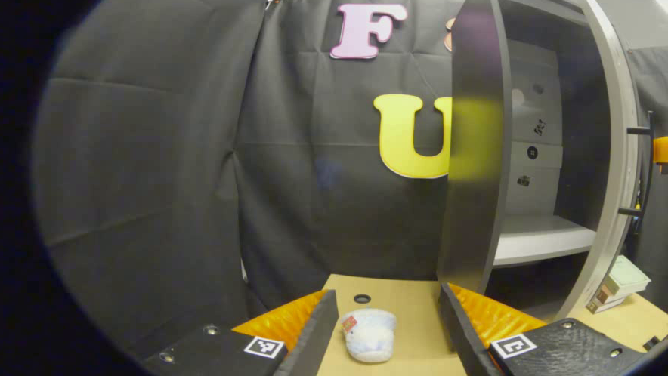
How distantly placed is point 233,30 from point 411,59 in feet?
2.340

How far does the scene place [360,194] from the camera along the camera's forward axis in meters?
0.810

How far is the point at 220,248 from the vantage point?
775 millimetres

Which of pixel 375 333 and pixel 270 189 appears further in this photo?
pixel 270 189

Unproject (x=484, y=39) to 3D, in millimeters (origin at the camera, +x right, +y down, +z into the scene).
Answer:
(266, -319, 304)

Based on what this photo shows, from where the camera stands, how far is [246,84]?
82.3 cm

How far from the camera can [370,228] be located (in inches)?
32.68

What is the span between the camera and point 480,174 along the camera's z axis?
15.21 inches

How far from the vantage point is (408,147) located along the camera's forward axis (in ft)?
2.458

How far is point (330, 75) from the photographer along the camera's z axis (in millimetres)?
791

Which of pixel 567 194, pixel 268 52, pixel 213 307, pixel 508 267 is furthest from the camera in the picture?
pixel 268 52

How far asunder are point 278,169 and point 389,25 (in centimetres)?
76.6

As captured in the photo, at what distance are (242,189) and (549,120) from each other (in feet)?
3.565

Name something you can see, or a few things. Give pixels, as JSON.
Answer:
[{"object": "cabinet door", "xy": [618, 143]}]

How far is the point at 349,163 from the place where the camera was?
804 mm

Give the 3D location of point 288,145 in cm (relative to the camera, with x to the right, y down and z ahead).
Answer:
(-16.4, -16.5, 82.5)

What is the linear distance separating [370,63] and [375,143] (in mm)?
351

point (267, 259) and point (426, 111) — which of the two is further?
point (267, 259)
